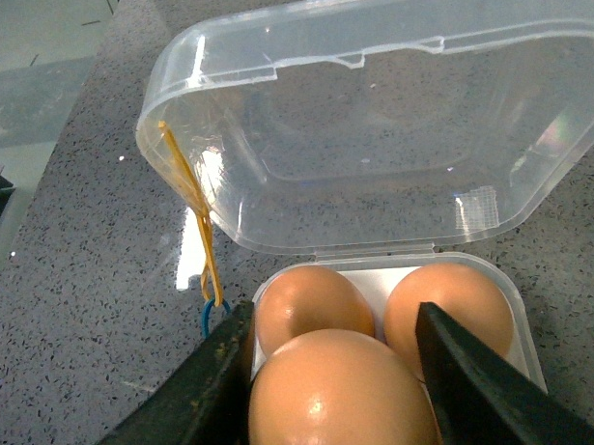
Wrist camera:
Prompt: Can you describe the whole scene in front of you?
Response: Your dark gripper fingers are around a brown, egg-like object at the bottom of the view. Two more like it sit in a small pale container whose clear plastic lid is open. The container rests on a dark speckled surface, with a yellow and a blue band or cord beside it.

Prompt: Measure how far point 62,180 and the egg at pixel 341,397 are from each other. (Unit: mm)
Response: 274

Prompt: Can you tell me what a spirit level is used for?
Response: A spirit level is used to check whether a surface is perfectly horizontal or vertical.

Prompt: Depth estimate for point 438,403, please. (Unit: mm)
Response: 89

Prompt: I want to know how far point 116,144 is from the camera. (Unit: mm)
Response: 282

Prompt: Compute the depth of the egg at pixel 341,397 in camera coordinates. (Unit: mm)
Response: 71

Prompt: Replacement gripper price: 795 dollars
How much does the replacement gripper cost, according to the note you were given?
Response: 795 dollars

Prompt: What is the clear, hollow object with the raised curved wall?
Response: It is the open lid of a plastic container.

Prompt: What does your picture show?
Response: It shows your gripper at an open plastic container holding brown, egg-like objects on a dark speckled surface.

